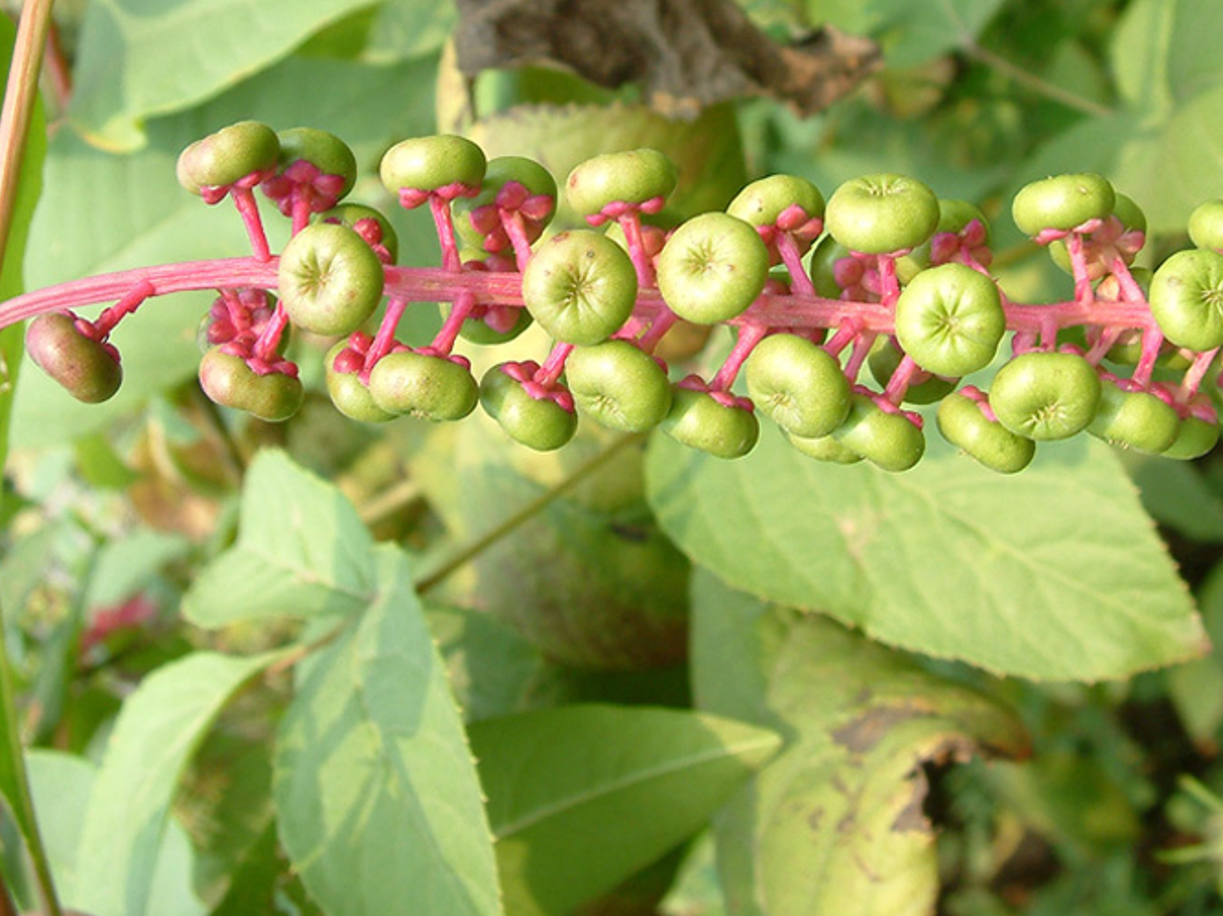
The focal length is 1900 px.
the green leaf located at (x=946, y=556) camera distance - 7.5 inches
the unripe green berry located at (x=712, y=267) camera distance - 5.3 inches
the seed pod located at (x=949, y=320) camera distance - 5.3 inches
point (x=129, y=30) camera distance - 8.8 inches
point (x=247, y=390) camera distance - 5.5 inches
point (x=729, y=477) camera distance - 7.8 inches
